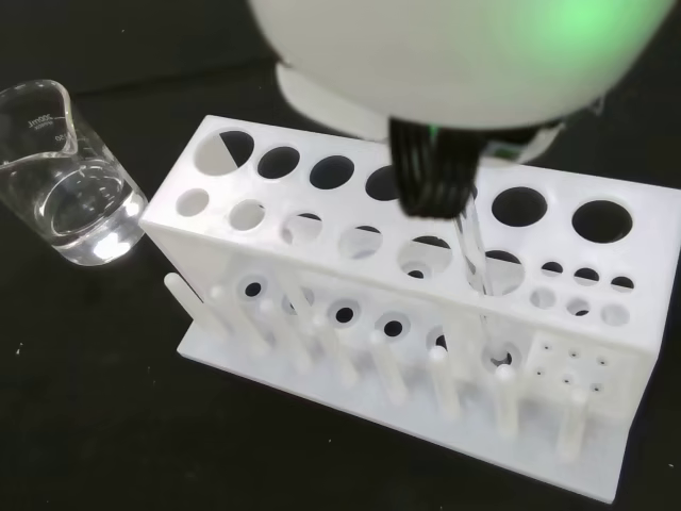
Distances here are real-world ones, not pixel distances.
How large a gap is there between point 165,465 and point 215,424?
3.1 centimetres

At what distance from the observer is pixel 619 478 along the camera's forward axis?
285 mm

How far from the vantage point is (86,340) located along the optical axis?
0.388 meters

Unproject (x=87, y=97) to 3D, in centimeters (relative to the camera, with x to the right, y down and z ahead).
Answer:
(-20.1, -12.5, 51.4)

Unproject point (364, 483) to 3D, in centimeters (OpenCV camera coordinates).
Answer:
(1.0, 10.7, 30.7)

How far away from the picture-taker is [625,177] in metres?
0.366

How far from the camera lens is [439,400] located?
29.7 cm

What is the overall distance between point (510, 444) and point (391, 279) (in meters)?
0.104

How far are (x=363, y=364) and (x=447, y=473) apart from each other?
6.7cm

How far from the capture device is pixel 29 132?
396 mm

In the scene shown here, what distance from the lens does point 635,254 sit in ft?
0.793

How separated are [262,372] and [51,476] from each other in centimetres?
12.3

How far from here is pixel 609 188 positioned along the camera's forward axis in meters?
0.259

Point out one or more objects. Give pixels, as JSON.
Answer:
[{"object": "beaker", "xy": [63, 177]}]

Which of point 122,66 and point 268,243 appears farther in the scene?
point 122,66

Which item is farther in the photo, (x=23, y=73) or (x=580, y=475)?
(x=23, y=73)

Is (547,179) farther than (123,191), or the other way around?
(123,191)

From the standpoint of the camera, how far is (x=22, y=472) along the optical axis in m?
0.350
